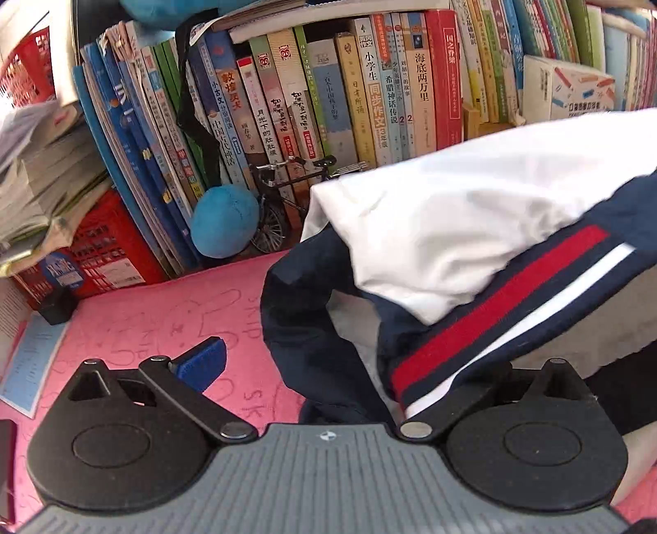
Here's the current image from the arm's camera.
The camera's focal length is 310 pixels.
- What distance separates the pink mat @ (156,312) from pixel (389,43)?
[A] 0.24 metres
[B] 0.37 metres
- B
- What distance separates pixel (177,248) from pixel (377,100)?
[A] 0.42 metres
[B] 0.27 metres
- B
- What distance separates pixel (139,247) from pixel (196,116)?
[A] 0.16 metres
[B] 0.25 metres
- A
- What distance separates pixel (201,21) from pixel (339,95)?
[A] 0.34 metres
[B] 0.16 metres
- B
